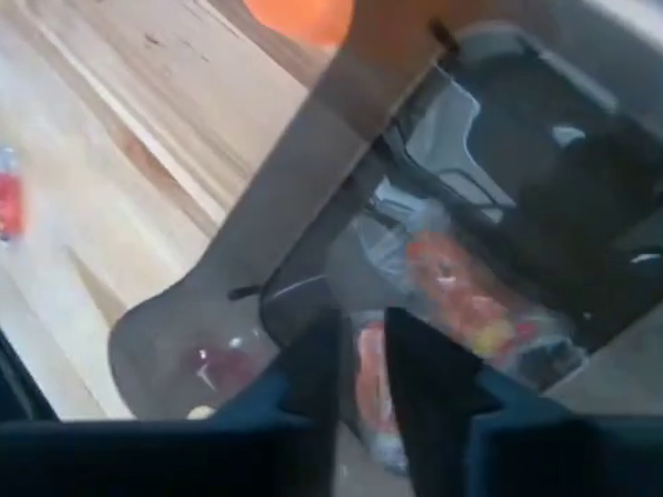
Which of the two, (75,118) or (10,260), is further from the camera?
(10,260)

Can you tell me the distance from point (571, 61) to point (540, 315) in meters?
0.09

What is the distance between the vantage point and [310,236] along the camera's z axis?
0.22 metres

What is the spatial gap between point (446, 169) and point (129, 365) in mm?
147

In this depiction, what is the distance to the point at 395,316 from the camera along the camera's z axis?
9.9cm

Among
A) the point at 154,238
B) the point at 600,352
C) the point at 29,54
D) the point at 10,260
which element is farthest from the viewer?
the point at 10,260

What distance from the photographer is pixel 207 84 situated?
238mm

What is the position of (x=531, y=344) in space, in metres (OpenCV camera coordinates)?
(0.075, 0.036, 0.169)

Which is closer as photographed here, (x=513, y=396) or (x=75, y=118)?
(x=513, y=396)

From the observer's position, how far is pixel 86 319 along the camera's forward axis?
0.31 m

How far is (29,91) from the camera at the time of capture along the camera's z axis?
1.021 ft

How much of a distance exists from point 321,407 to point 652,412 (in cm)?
15.7

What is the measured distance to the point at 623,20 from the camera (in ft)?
0.50

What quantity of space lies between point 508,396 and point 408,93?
0.15 meters

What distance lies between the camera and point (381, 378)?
19.1cm

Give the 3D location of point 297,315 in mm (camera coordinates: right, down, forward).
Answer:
(-17, 34, 226)

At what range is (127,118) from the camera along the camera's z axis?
269 mm

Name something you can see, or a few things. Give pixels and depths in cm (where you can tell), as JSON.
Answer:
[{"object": "grey bucket", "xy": [539, 181], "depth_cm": 16.7}, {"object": "clear-wrapped red-orange candy", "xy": [369, 376]}]
